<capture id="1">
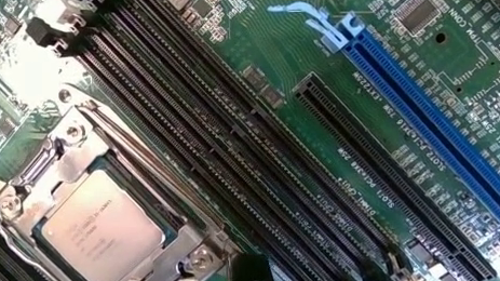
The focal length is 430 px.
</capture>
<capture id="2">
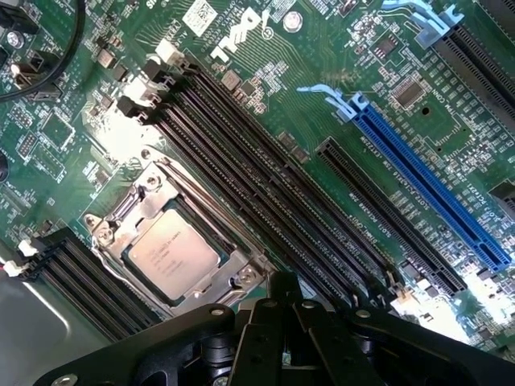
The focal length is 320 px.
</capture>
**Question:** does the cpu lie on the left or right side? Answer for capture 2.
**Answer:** left

